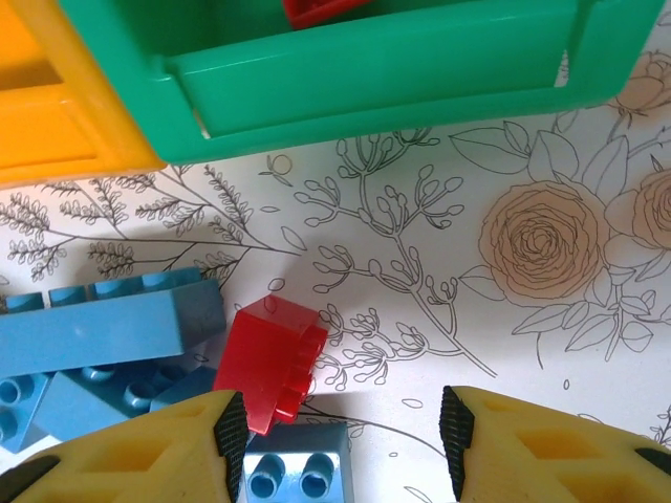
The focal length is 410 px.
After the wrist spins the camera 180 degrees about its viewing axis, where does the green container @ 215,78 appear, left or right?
Right.
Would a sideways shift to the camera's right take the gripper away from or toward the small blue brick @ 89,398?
Away from.
